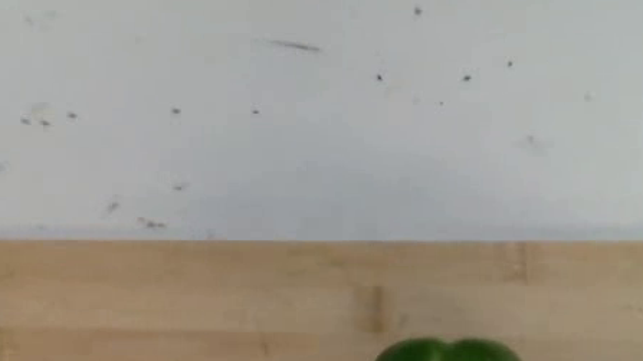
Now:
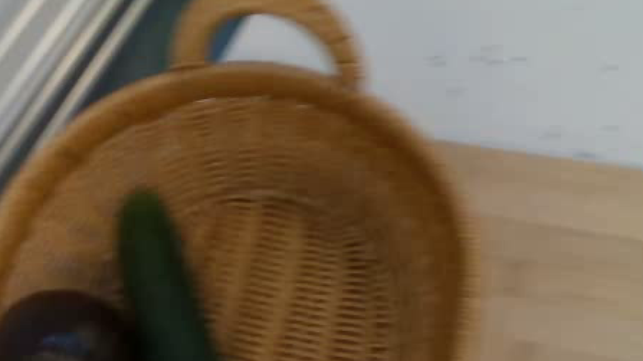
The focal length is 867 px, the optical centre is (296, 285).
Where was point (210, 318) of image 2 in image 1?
out of view
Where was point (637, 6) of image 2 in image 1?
[202, 35]
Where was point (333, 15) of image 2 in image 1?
out of view
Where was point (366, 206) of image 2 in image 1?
out of view
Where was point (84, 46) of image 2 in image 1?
out of view
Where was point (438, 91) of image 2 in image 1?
out of view
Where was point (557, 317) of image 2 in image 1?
out of view
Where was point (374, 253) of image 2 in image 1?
out of view
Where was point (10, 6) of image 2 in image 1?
out of view
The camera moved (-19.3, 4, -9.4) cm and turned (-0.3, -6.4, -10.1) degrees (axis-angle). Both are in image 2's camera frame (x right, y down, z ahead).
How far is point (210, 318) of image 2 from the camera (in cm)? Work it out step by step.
In image 1: out of view, so can't triangulate
Depth ≈ 50.6 cm
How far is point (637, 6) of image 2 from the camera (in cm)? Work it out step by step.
In image 1: (202, 35)
Lens distortion: small
Corrected for the turn = (202, 35) rotated by (0.3, 6.4, 10.1) degrees = (344, 27)
Disparity in x = 344 - 637 = -293 px
Pixels from centre = 344 - 296 = 48 px
Depth = (focal length * move right - pixels from centre * move ahead) / disparity = (867 * (-19.3) - 48 * (-9.4)) / (-293) = (-16733.1 - (-451.2)) / (-293) = -16281.9 / (-293) = 55.6 cm
